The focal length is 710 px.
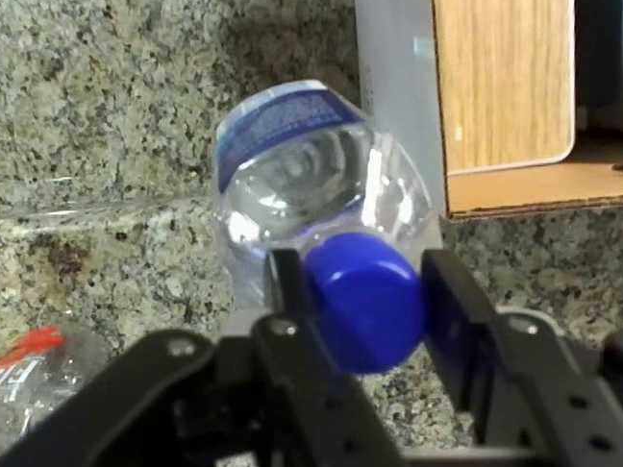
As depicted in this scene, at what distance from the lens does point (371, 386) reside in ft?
1.54

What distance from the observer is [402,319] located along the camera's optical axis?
0.16 meters

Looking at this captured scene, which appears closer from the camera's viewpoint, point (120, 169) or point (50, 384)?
point (50, 384)

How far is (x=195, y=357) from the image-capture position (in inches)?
4.54

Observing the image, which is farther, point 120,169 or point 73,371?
point 120,169

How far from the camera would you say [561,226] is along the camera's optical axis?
475mm

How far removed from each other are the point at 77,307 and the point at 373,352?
34.7cm

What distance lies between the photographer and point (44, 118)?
540 millimetres

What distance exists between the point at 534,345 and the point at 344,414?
0.05 meters

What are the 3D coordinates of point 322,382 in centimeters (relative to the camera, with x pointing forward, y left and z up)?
(10.4, -0.1, -2.2)

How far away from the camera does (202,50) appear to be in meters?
0.54

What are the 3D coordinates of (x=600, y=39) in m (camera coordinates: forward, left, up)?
(0.460, -0.178, 0.121)

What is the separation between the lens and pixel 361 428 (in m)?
0.09

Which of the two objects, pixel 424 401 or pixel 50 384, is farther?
pixel 424 401

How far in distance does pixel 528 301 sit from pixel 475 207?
193 millimetres

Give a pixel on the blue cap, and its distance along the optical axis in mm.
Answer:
(365, 302), 155 mm

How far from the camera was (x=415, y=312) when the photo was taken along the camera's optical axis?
15.9 centimetres

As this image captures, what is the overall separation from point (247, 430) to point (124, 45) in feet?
1.54
